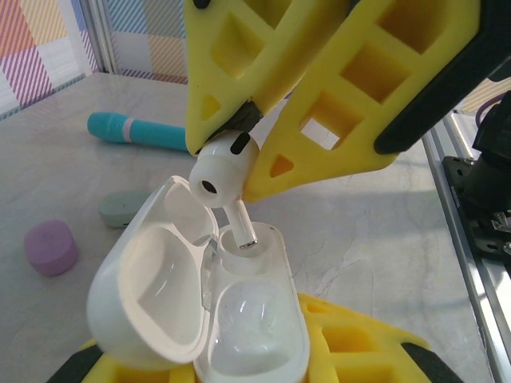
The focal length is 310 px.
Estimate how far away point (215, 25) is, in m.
0.066
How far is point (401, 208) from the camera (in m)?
0.396
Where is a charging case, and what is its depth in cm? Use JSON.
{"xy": [249, 335], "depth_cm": 6.9}
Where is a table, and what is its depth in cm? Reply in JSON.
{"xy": [383, 231], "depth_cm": 36.3}
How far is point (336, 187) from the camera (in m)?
0.425
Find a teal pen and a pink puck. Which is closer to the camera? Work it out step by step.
Teal pen: at (136, 130), depth ≈ 46.3 cm
Pink puck: at (50, 247), depth ≈ 29.6 cm
Depths: 29.6 < 46.3
Answer: pink puck
